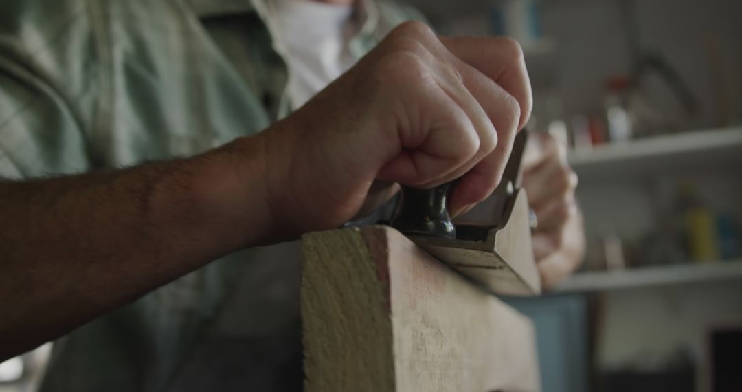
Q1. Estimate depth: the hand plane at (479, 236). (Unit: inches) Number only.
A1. 19.0

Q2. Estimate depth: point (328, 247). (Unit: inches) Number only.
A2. 16.2

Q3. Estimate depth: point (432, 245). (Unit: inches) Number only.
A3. 18.1

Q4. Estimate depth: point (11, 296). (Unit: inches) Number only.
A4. 19.9

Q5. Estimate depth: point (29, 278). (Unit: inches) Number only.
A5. 19.8

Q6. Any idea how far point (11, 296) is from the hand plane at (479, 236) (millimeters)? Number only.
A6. 235

